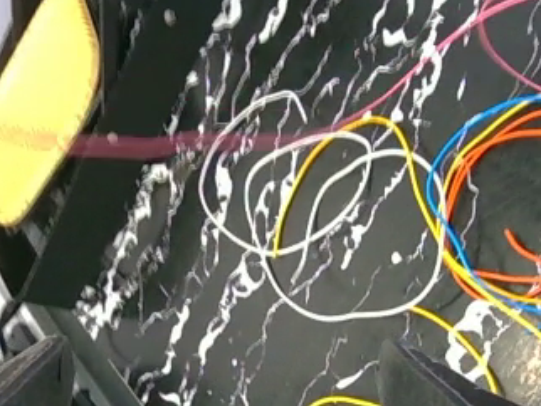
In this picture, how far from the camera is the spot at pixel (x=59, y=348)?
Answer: About 133mm.
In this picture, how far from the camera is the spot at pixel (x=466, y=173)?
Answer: About 345mm.
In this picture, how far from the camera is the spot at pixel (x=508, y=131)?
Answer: About 335mm.
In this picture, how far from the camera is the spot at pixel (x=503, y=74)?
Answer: About 346mm.
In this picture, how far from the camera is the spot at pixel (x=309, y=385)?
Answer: About 378mm.
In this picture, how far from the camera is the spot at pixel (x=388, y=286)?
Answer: About 359mm.
